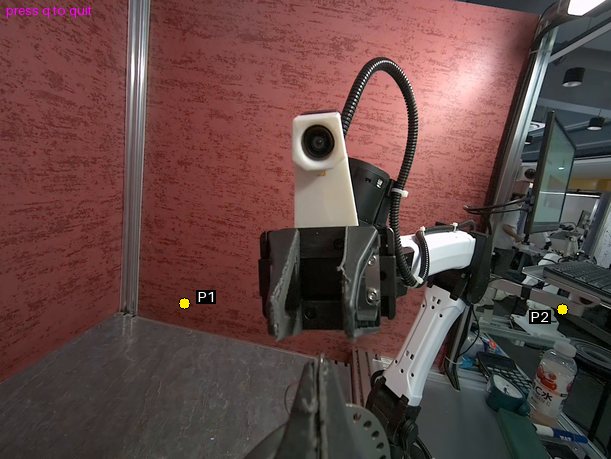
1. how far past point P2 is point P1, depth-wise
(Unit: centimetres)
The depth of point P1 exceeds that of point P2 by 24.3 cm.
